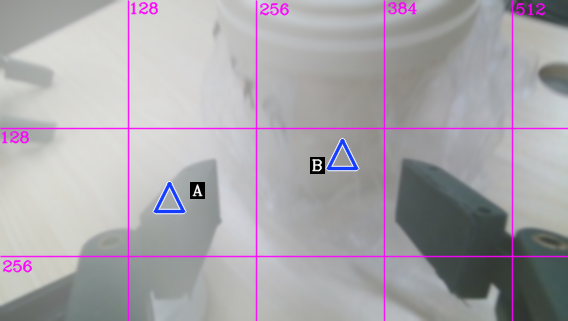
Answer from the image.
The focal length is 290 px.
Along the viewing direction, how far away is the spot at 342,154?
6.1 inches or so.
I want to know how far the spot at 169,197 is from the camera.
Around 3.0 inches.
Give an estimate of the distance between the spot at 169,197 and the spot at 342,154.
About 4.0 inches.
